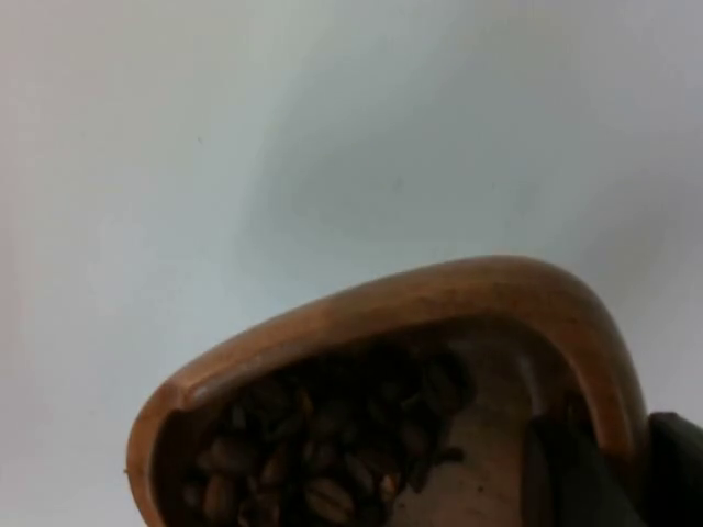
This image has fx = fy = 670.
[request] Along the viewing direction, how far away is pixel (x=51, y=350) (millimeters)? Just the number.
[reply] 256
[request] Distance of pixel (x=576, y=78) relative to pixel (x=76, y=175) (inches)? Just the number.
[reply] 7.2
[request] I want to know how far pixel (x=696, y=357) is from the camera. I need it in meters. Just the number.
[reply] 0.245
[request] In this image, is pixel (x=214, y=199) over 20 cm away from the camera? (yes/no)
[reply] Yes
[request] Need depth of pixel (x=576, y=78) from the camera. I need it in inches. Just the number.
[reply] 9.3
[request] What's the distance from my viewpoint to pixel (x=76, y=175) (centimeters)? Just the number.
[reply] 24.9
